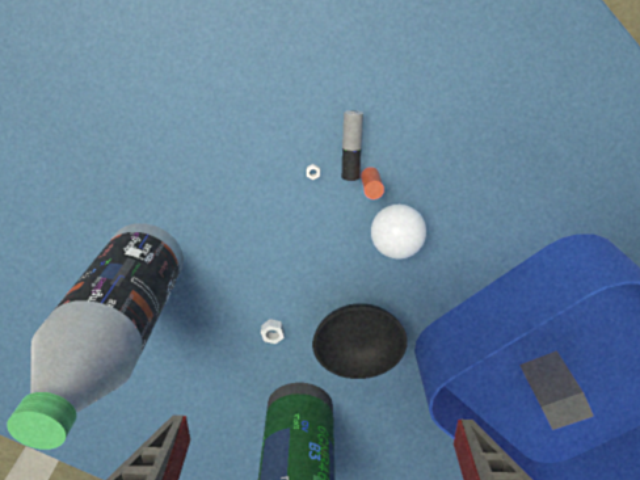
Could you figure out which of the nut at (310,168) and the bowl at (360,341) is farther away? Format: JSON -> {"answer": "bowl"}
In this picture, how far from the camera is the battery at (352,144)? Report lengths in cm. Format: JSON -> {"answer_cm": 33.4}
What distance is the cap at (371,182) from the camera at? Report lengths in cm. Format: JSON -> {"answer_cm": 33.3}
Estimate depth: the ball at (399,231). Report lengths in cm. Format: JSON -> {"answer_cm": 34.0}
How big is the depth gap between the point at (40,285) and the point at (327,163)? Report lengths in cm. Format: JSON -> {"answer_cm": 5.7}
